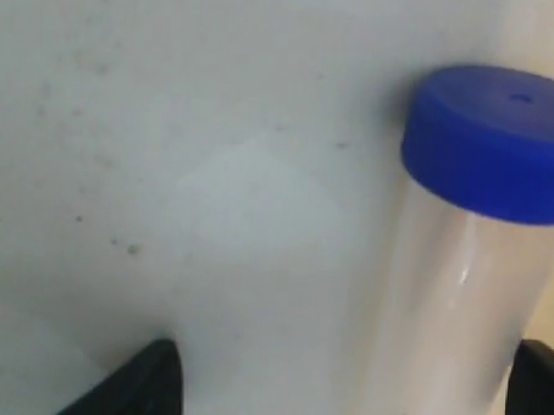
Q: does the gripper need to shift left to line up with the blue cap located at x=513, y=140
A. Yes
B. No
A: B.
